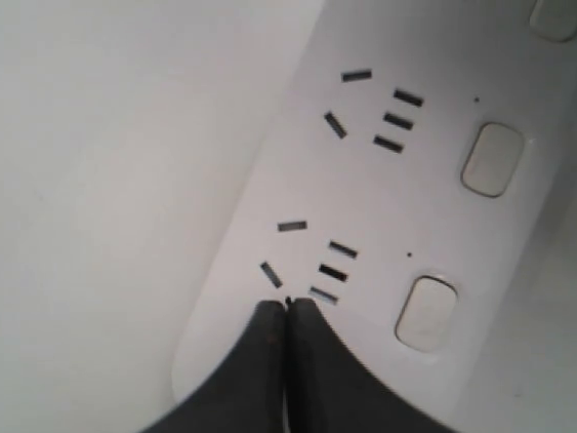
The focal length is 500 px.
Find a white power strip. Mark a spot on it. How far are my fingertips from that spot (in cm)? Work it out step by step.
Where the fingertips would meet: pixel (288, 358), depth ~ 12.0 cm
White power strip: pixel (357, 209), depth ~ 12.2 cm
Ahead = object depth - fingertip depth = 12.2 - 12.0 = 0.2 cm
Right of the fingertips ~ 1.7 cm
Down from the fingertips ~ -3.5 cm
Distance = sqrt(ahead**2 + right**2 + down**2) = sqrt(0.2**2 + 1.7**2 + (-3.5)**2) = 3.9 cm
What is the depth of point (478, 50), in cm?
12.2
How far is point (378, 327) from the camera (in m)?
0.12
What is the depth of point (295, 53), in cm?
15.0
